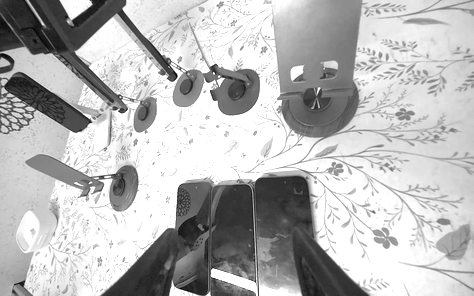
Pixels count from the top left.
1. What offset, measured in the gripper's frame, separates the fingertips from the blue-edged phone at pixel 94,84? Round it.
Left by 26 cm, up by 5 cm, forward by 25 cm
